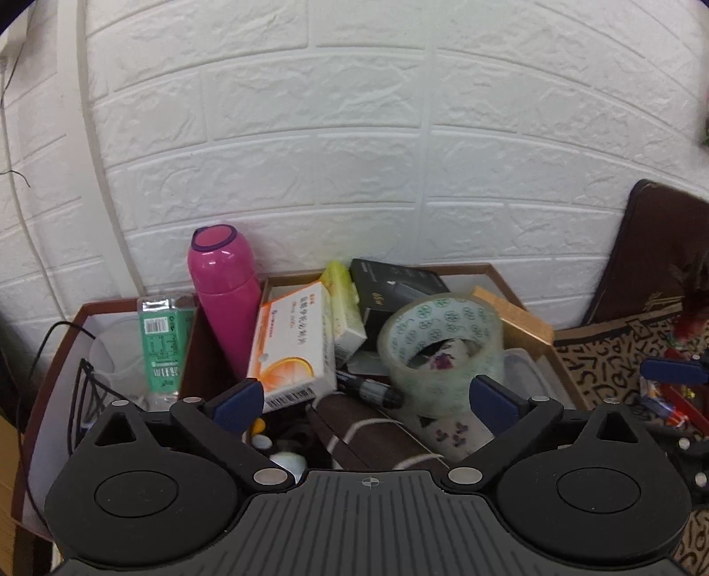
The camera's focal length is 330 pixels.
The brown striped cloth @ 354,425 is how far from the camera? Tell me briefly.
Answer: Roughly 19.3 cm from the viewpoint.
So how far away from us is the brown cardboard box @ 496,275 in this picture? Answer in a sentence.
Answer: That's 36.3 cm.
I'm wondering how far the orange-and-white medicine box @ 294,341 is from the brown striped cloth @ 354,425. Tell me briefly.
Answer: Roughly 8.2 cm in a straight line.
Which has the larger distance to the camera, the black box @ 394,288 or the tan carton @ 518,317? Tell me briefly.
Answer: The black box.
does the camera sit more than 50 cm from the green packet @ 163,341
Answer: nope
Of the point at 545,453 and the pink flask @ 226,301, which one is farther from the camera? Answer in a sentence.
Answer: The pink flask @ 226,301 is further away.
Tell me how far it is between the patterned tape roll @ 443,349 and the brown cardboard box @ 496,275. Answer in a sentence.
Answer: My estimate is 14.9 cm.
